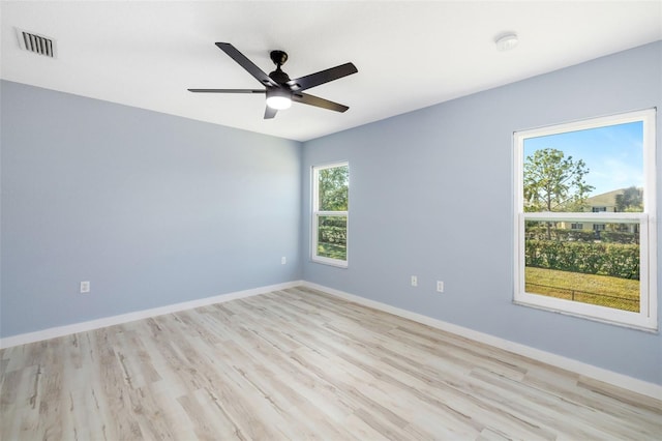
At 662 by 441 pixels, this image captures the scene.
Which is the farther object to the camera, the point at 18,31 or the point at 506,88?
the point at 506,88

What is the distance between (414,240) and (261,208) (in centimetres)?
251

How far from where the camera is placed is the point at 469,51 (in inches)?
87.3

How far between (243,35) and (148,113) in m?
2.26

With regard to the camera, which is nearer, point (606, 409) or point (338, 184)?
point (606, 409)

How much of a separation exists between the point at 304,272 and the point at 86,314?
301cm

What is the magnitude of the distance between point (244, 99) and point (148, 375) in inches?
111

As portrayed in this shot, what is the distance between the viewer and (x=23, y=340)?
2809mm

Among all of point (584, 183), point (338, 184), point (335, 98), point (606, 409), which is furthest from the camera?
point (338, 184)

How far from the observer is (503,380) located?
224 cm

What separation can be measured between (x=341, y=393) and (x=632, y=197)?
2.74m

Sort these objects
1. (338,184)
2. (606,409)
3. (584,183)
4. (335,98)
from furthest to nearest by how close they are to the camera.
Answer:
(338,184)
(335,98)
(584,183)
(606,409)

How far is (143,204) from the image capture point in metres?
3.53

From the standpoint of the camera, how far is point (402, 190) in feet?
12.0

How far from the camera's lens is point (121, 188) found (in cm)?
338

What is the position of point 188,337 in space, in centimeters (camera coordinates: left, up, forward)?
(151, -125, 299)

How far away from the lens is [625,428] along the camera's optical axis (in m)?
1.75

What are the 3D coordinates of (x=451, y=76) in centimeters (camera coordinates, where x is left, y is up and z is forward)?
(-113, 135, 262)

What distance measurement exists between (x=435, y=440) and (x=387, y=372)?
2.39ft

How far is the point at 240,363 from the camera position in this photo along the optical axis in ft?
8.16

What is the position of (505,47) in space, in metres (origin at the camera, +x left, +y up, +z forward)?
(-1.30, 1.29, 2.10)

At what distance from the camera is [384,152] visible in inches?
152

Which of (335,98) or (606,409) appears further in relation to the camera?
(335,98)
